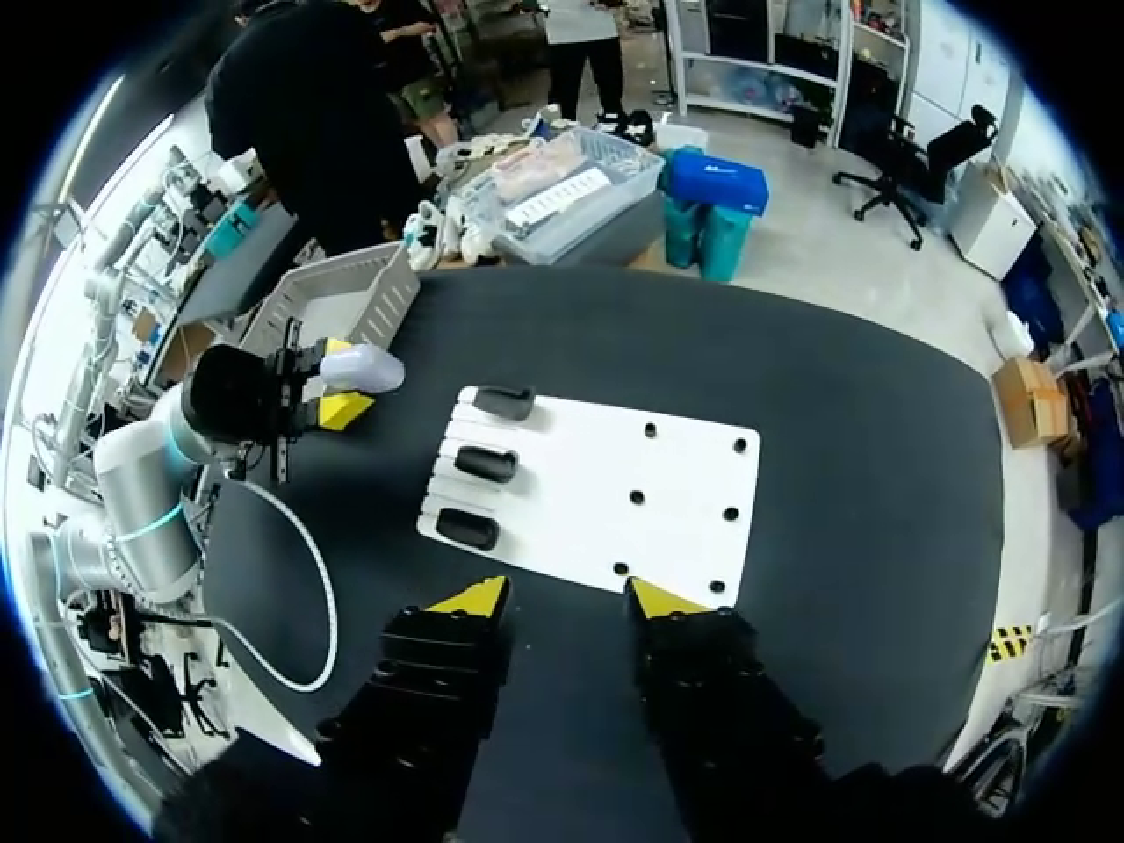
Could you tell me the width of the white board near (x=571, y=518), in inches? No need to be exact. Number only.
6

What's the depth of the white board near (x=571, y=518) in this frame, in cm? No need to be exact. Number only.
31

